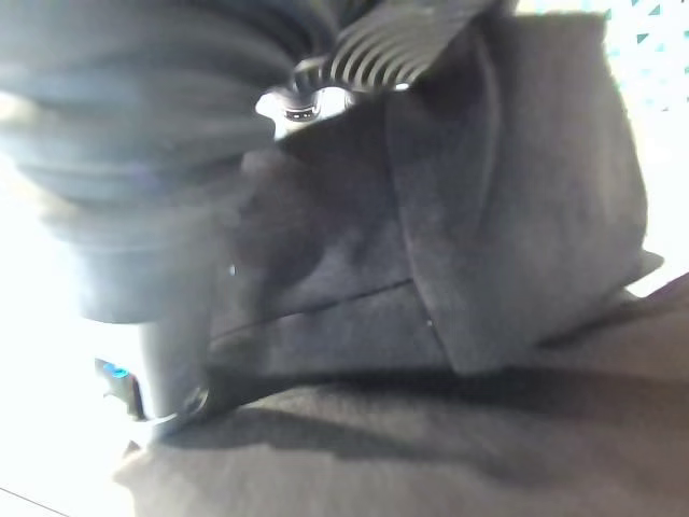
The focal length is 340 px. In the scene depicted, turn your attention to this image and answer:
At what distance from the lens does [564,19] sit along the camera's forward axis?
0.077 meters

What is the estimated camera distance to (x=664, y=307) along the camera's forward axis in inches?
3.49

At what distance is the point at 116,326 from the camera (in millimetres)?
65

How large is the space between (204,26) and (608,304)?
0.106m

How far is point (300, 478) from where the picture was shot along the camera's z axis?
0.242 ft

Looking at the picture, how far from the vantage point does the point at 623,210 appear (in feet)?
0.290

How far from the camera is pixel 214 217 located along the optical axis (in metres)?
0.065

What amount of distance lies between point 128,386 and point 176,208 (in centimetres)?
4.2

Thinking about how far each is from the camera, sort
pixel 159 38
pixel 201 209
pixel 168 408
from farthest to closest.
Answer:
pixel 168 408 > pixel 201 209 > pixel 159 38

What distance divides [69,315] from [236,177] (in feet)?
0.127

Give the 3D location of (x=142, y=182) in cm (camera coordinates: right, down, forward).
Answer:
(-2.8, -1.4, 5.2)

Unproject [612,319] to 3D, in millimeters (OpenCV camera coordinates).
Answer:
(73, 12, 88)

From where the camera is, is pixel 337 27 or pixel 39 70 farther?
pixel 337 27

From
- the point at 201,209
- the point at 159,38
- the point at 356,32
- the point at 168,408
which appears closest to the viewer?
the point at 159,38

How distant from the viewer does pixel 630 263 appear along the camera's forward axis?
8.8 cm

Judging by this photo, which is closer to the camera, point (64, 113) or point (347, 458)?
point (64, 113)

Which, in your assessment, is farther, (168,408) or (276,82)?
(168,408)

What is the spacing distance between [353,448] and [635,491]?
74 mm

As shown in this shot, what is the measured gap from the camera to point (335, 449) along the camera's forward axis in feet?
0.264

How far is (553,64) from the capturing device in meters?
0.082

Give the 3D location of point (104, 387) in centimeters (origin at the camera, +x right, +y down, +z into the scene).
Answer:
(-4.5, 2.3, 7.0)

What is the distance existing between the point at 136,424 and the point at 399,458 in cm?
6.0
